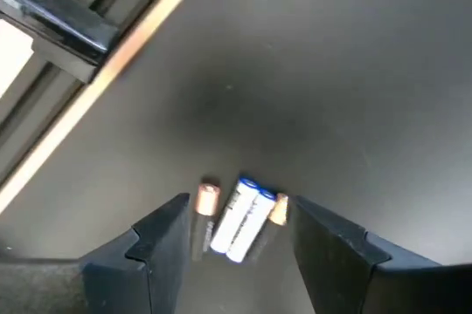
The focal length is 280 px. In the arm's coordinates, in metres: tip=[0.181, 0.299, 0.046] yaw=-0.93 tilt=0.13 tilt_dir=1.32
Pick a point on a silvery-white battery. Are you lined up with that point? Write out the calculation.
Silvery-white battery: at (245, 192)
Where the gripper would land: (239, 181)
Gap right in the picture ~ 0.002 m
Gap up in the picture ~ -0.005 m
Picture right, in the arm's axes = (cos(yaw), sin(yaw)) = (cos(-0.93), sin(-0.93)) = (0.598, -0.802)
Picture up, in the arm's axes = (-sin(yaw), cos(yaw)) = (0.802, 0.598)
Move = gap right * picture right + gap up * picture up = 0.002 * (0.598, -0.802) + (-0.005) * (0.802, 0.598) = (-0.003, -0.005) m
Target = tip + move = (0.181, 0.299) + (-0.003, -0.005) = (0.178, 0.294) m
Distance to move = sqrt((-0.003)**2 + (-0.005)**2) = 0.006 m
Lined up (within 0.02 m)? 0.006 < 0.02, so yes
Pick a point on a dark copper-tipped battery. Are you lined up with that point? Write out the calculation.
Dark copper-tipped battery: at (208, 191)
Where the gripper would land: (239, 181)
Gap right in the picture ~ -0.016 m
Gap up in the picture ~ -0.005 m
Picture right, in the arm's axes = (cos(yaw), sin(yaw)) = (cos(-0.93), sin(-0.93)) = (0.598, -0.802)
Picture up, in the arm's axes = (-sin(yaw), cos(yaw)) = (0.802, 0.598)
Move = gap right * picture right + gap up * picture up = -0.016 * (0.598, -0.802) + (-0.005) * (0.802, 0.598) = (-0.014, 0.010) m
Target = tip + move = (0.181, 0.299) + (-0.014, 0.010) = (0.167, 0.309) m
Distance to move = sqrt((-0.014)**2 + 0.010**2) = 0.017 m
Lined up (within 0.02 m)? 0.017 < 0.02, so yes
